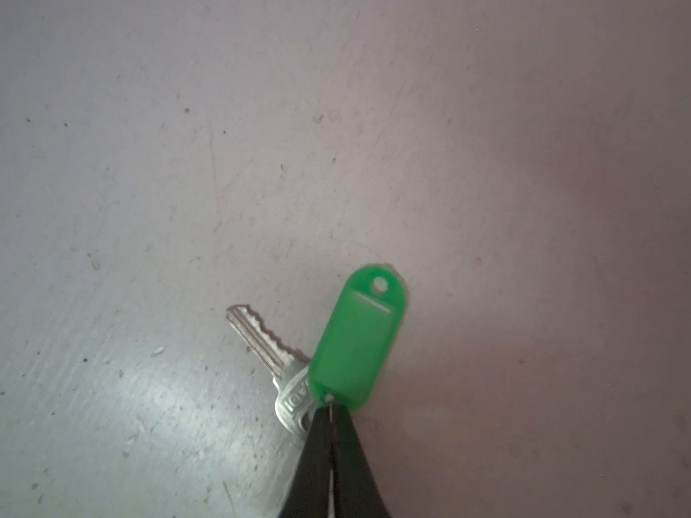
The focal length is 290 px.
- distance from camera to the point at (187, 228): 111 millimetres.
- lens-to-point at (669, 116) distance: 110 millimetres.
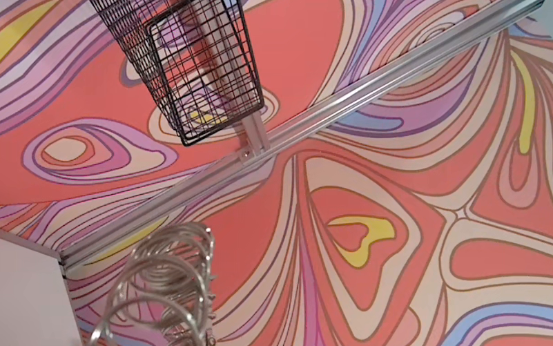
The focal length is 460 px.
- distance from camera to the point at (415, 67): 933 millimetres.
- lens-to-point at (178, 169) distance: 871 millimetres.
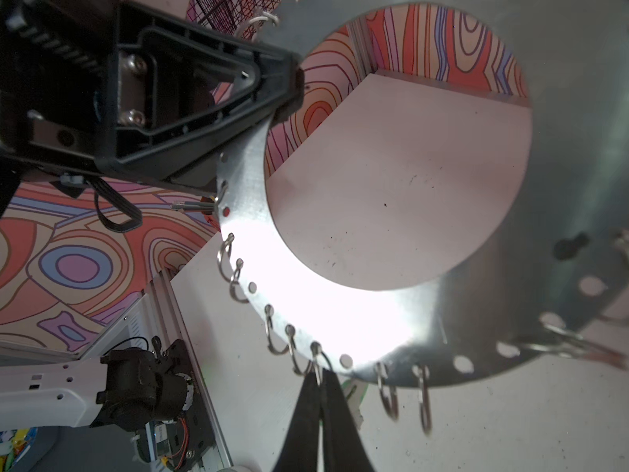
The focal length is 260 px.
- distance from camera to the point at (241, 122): 110 millimetres.
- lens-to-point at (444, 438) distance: 297 millimetres.
